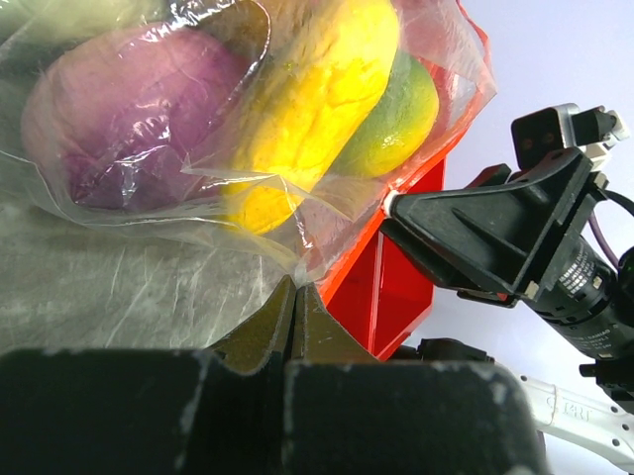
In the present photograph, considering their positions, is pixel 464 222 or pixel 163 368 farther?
pixel 464 222

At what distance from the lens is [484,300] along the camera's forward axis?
244mm

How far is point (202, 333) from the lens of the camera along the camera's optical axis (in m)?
0.24

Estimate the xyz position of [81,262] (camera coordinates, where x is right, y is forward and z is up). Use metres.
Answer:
(-0.103, 0.170, -0.010)

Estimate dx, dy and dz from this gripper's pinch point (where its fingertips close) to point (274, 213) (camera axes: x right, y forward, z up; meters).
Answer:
(-0.011, 0.013, 0.029)

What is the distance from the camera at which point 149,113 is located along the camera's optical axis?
149 millimetres

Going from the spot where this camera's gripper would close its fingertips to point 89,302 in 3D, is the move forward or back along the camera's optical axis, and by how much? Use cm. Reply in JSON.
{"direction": "forward", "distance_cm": 2.5}

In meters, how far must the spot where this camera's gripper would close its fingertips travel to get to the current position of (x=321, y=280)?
0.01

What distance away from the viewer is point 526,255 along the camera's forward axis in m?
0.21

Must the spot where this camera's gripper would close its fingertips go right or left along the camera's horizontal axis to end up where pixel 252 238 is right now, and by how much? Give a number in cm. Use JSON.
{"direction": "left", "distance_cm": 2.1}

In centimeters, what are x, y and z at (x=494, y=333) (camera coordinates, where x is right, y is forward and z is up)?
(34.4, 73.9, -18.0)

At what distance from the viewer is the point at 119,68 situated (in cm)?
14.4

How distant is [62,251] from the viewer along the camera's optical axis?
0.16 metres

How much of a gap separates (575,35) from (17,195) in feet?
2.86

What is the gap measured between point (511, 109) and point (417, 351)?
513 millimetres

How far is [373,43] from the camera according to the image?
0.15 metres

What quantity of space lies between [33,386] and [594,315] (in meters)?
0.30

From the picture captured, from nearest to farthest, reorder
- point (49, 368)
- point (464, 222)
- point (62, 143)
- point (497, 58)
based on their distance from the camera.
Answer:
point (49, 368)
point (62, 143)
point (464, 222)
point (497, 58)

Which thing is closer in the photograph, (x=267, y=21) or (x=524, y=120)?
(x=267, y=21)

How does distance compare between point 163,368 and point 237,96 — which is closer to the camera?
point 163,368

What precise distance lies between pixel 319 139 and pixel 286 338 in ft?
0.30

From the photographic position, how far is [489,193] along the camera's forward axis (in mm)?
223

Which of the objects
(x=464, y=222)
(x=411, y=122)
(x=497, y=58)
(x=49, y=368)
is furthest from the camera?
(x=497, y=58)

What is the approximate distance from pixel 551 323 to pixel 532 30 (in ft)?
2.25

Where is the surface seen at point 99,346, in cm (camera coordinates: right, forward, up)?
(-10.2, 18.1, -5.0)

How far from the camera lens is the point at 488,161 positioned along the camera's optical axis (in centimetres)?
74.9

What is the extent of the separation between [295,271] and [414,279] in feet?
1.39
